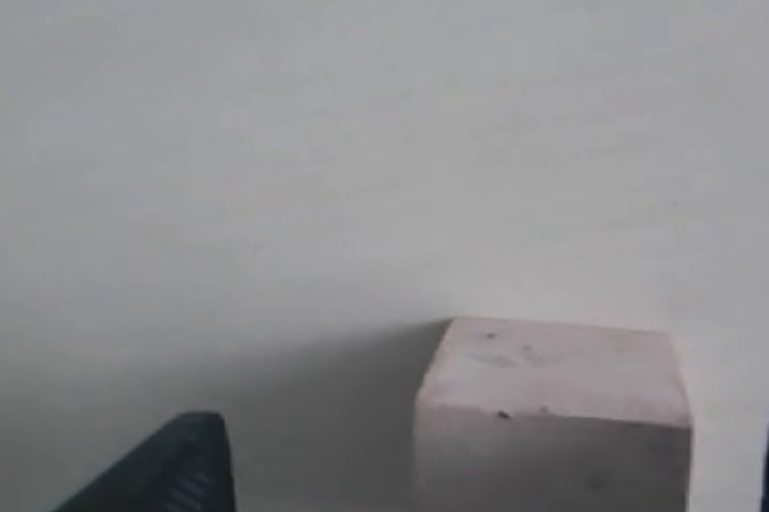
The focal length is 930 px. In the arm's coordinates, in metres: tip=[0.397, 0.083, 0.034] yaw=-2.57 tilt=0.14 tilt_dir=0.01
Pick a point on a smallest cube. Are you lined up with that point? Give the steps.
Smallest cube: pixel (548, 490)
Going straight down, the gripper lands at: (509, 422)
Gap right in the picture ≈ 0.006 m
Gap up in the picture ≈ -0.010 m
Picture right, in the arm's axes = (cos(yaw), sin(yaw)) = (cos(-2.57), sin(-2.57)) = (-0.841, -0.541)
Picture up, in the arm's axes = (-sin(yaw), cos(yaw)) = (0.541, -0.841)
Move = gap right × picture right + gap up × picture up = 0.006 × (-0.841, -0.541) + (-0.010) × (0.541, -0.841) = (-0.010, 0.005) m
New position = tip + move = (0.397, 0.083) + (-0.010, 0.005) = (0.387, 0.088) m
Length of the move = √((-0.010)² + 0.005²) = 0.011 m
Lined up (within 0.02 m)? 0.011 < 0.02, so yes
